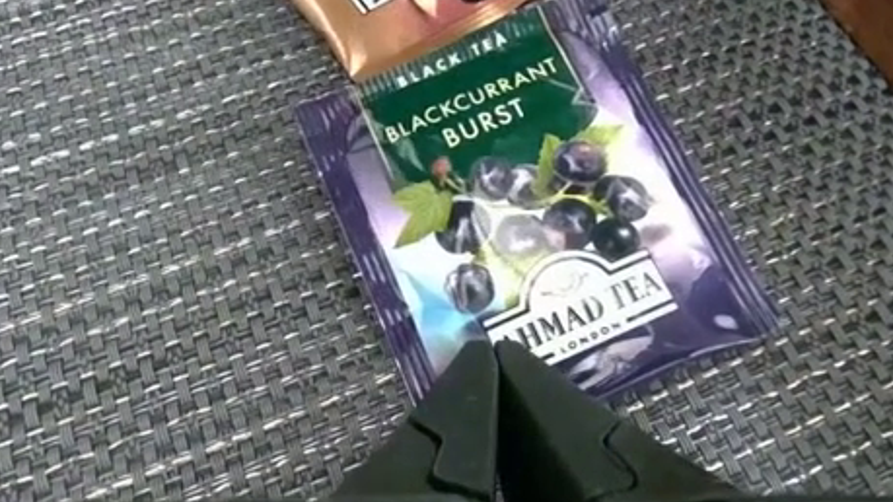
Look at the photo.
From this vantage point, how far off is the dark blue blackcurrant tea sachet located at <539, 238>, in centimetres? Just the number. 11.5
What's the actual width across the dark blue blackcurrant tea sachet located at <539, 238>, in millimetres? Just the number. 67
